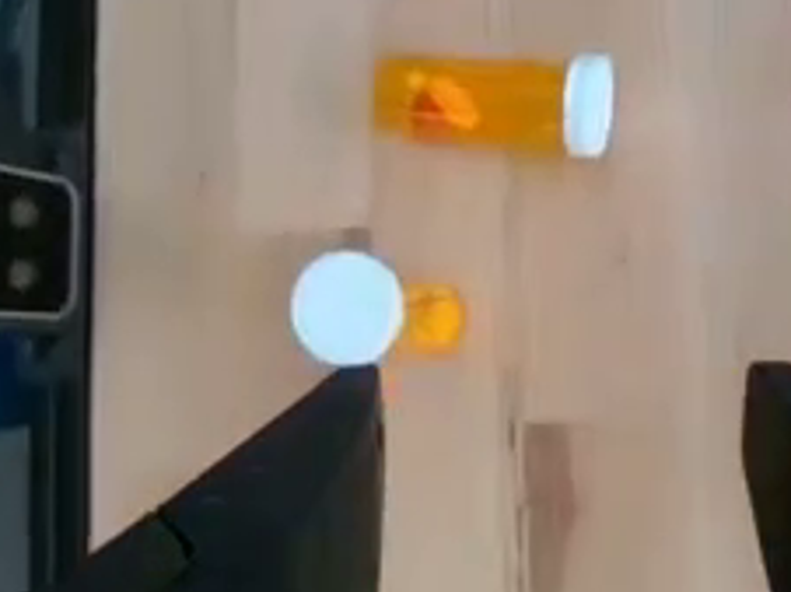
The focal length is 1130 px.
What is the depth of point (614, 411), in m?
0.303
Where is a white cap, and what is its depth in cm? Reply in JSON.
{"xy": [348, 303], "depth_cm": 26.3}
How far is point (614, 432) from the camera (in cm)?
30.2
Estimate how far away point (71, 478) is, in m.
0.346
